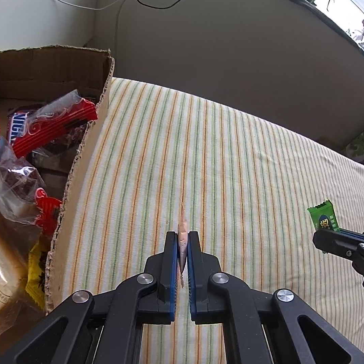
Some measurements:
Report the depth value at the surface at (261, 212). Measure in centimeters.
18.7
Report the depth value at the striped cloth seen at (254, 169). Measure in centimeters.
20.9
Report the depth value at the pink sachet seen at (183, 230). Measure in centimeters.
12.1
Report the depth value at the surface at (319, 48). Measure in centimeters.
43.1
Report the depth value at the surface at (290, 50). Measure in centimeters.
46.4
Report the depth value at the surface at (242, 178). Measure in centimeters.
19.9
